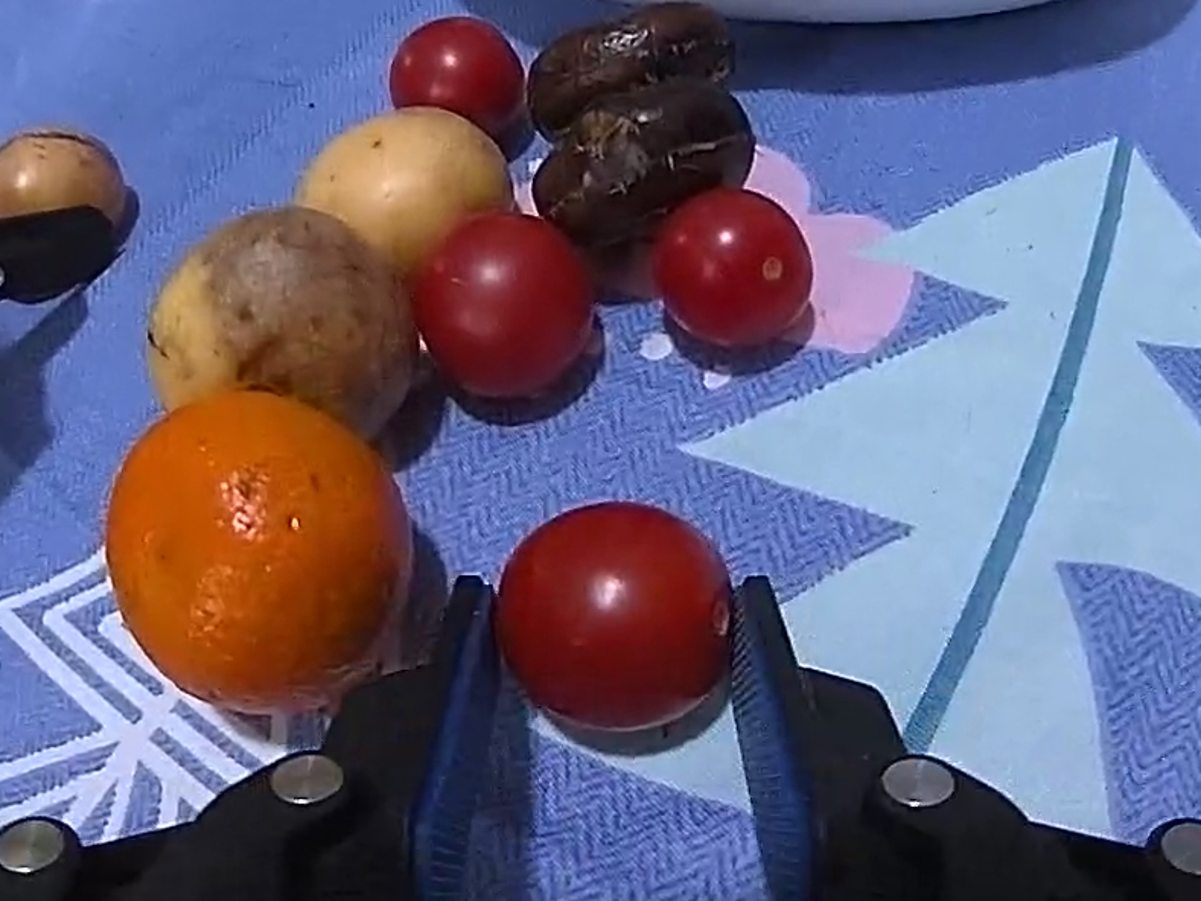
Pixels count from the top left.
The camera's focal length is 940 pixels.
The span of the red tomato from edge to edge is 30 mm.
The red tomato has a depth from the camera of 110 mm.
